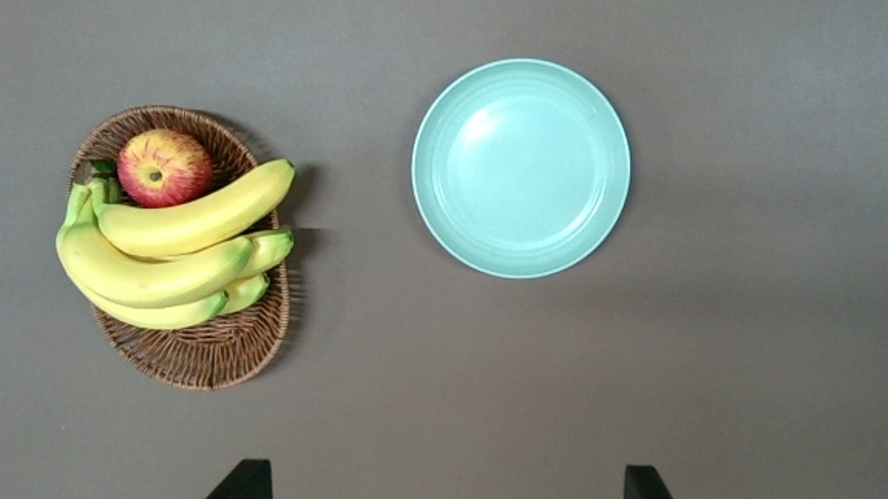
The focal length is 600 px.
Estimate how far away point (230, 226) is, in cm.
51.7
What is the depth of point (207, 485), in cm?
67.2
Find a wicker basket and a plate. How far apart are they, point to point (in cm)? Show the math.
Wicker basket: at (220, 354), depth ≈ 61.8 cm
Plate: at (521, 149), depth ≈ 56.2 cm
Gap in the image plane ≈ 36.8 cm
Depth gap = 61.8 − 56.2 = 5.6 cm
Straight-line distance = √(gap in the image plane² + depth gap²) = √(36.8² + 5.6²) = 37.2 cm
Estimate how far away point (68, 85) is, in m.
0.571
